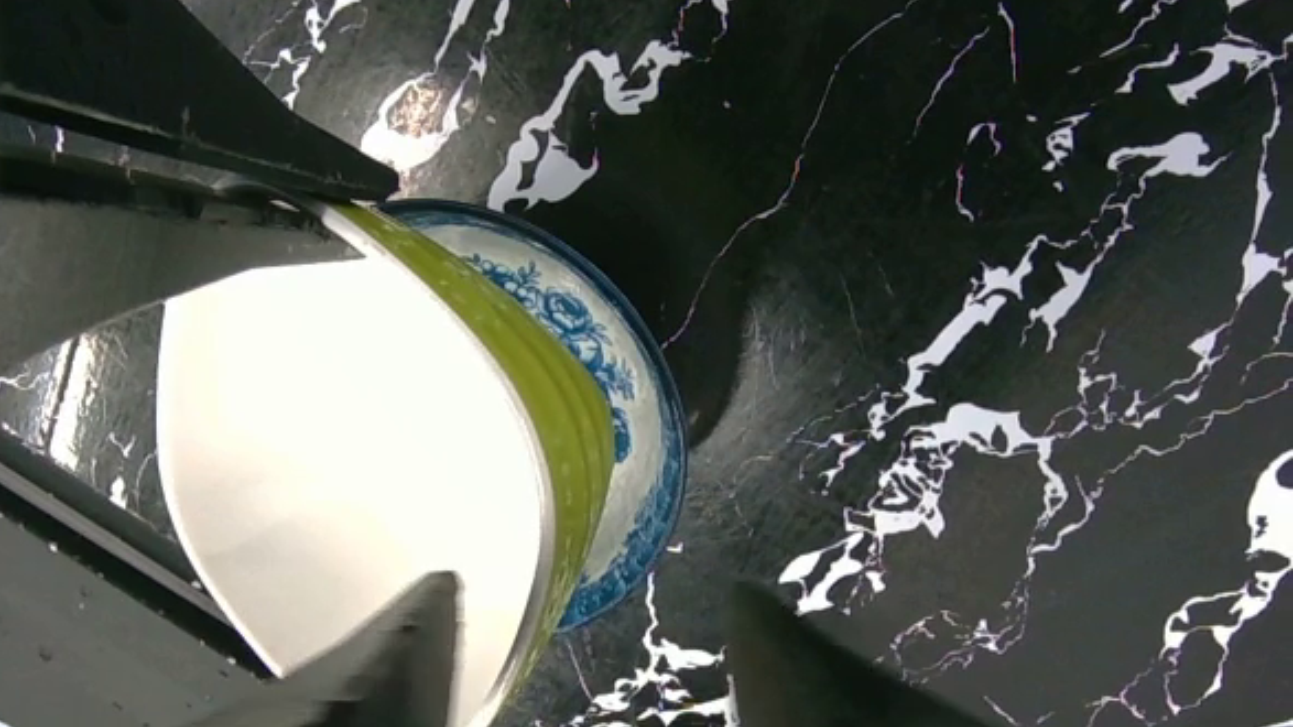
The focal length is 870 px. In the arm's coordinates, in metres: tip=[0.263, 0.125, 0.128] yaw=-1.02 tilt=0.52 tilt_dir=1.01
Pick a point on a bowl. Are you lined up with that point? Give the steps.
Bowl: pixel (375, 426)
Where the gripper would land: (638, 488)
Offset right in the picture ≈ -0.060 m
Offset up in the picture ≈ 0.011 m
Picture right, in the arm's axes = (cos(yaw), sin(yaw)) = (cos(-1.02), sin(-1.02)) = (0.523, -0.852)
Picture up, in the arm's axes = (-sin(yaw), cos(yaw)) = (0.852, 0.523)
Move = offset right × picture right + offset up × picture up = -0.060 × (0.523, -0.852) + 0.011 × (0.852, 0.523) = (-0.022, 0.057) m
Goal = tip + move = (0.263, 0.125) + (-0.022, 0.057) = (0.241, 0.182) m
Distance to move = √((-0.022)² + 0.057²) = 0.061 m
Lined up (within 0.02 m)? 0.061 ≥ 0.02, so no
